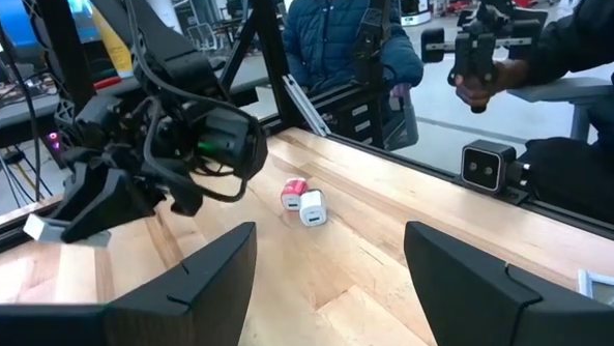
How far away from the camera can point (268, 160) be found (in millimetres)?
580

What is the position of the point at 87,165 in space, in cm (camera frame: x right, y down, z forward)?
(-22.4, -0.8, 33.6)

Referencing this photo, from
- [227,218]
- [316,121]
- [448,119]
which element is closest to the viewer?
[227,218]

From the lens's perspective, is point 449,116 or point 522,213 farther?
point 449,116

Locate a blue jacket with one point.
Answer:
(346, 37)

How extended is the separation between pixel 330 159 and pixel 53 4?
1.388ft

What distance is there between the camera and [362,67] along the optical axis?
0.790 metres

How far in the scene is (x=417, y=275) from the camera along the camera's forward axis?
96 mm

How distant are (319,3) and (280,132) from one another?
0.855m

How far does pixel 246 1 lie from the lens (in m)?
0.594

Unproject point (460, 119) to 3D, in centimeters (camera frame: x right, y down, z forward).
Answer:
(106.9, -37.2, 235.2)

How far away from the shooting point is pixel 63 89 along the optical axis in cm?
47.0

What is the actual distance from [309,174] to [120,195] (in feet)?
0.863

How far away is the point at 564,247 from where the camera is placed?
286 millimetres

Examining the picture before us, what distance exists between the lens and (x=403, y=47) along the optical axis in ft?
3.571

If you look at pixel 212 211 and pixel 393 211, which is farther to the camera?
pixel 212 211

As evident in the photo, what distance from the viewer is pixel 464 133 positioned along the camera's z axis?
223.8 centimetres

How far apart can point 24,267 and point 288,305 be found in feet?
1.299
